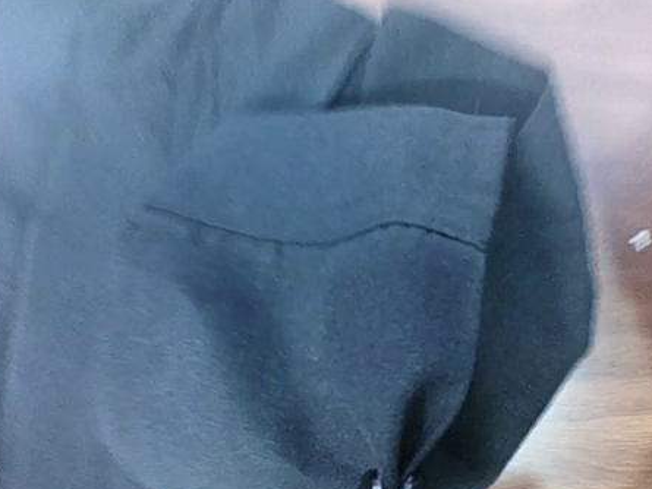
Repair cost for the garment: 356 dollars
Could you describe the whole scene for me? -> A piece of dark blue-grey fabric, possibly a garment, fills most of the view, with one part folded over and a seam running across it. It lies on a light wood-like surface that shows at the right, and the tip of something dark, likely a gripper, pinches or touches the cloth at the bottom. The image is a bit blurry.
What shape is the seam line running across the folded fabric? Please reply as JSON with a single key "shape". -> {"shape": "wavy line"}
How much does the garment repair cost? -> 356 dollars
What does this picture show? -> It shows a close-up of dark blue-grey cloth with a folded, seamed section, lying on a wood-like surface.
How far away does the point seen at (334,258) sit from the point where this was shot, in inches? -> Maybe 7.1 in.
